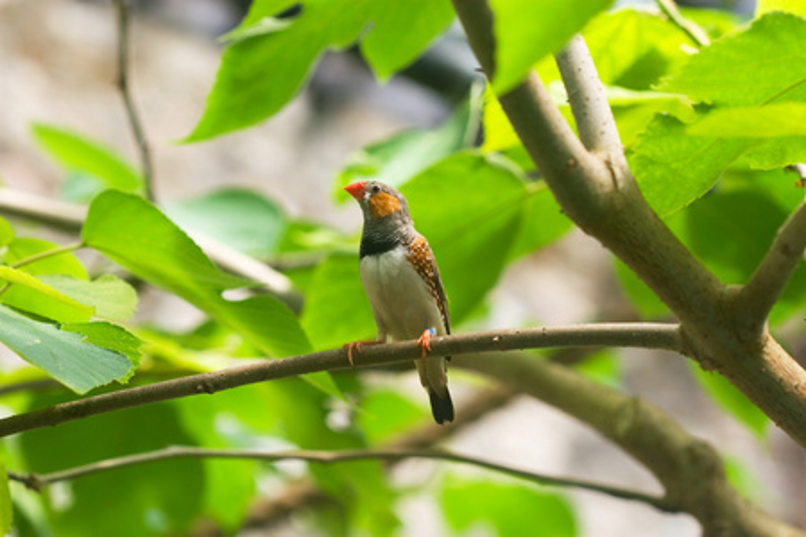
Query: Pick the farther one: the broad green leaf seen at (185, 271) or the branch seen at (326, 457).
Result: the branch
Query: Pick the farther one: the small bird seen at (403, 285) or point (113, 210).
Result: the small bird seen at (403, 285)
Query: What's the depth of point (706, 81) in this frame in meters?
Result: 0.405 m
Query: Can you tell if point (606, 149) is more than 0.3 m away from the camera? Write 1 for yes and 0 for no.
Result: 1
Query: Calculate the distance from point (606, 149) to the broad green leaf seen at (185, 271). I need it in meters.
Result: 0.153 m
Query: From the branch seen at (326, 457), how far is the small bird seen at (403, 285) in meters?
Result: 0.082 m
